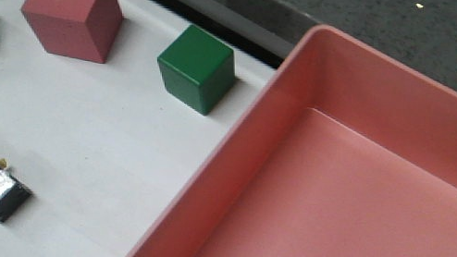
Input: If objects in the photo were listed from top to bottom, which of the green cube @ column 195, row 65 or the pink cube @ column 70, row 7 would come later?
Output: The green cube.
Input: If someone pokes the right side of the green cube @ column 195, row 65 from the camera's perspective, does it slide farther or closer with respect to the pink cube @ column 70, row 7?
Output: Closer.
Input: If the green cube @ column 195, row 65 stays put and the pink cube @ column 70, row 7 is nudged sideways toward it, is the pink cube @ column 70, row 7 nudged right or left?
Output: Right.
